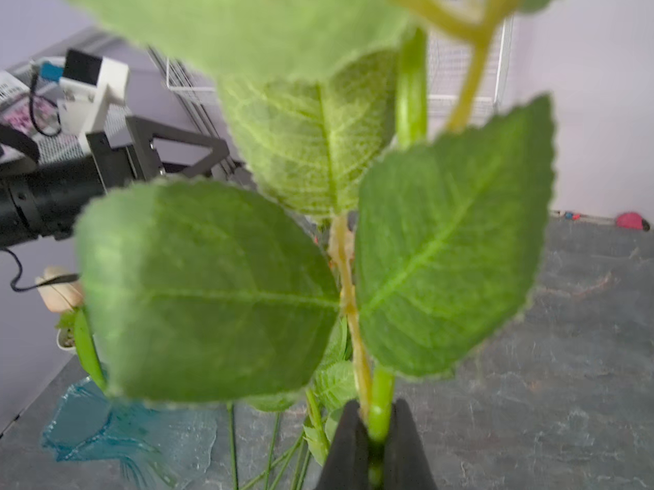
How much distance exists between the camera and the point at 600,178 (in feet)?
1.69

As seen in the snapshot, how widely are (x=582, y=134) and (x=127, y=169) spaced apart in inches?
23.12

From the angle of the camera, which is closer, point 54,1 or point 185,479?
point 185,479

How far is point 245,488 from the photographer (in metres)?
0.49

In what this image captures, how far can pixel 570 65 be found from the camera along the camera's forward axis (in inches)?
16.86

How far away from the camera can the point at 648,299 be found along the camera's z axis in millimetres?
470

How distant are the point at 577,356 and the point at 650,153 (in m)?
0.30

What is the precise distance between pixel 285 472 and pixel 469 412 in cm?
25.9

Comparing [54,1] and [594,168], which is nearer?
[594,168]

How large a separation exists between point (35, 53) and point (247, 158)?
0.82 meters

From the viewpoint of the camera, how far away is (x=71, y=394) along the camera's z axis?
1.412 feet

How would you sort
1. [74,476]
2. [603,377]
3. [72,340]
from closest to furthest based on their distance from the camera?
[603,377], [74,476], [72,340]

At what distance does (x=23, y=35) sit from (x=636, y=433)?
1.08 m

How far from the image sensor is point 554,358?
18.33 inches

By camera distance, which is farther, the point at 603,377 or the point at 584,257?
the point at 584,257

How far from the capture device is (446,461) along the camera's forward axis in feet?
1.44

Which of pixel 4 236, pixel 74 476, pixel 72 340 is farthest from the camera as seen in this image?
pixel 72 340

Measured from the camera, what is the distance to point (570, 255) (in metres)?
0.55

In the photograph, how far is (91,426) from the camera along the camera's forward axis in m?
0.40

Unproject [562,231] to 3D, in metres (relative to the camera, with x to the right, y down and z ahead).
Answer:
(0.427, -0.023, 0.581)

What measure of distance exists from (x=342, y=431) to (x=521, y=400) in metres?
0.48

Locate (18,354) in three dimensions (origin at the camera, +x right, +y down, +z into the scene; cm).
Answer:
(-56.0, 18.5, 73.1)

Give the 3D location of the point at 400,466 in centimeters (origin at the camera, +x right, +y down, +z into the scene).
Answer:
(1.5, 4.1, 7.0)
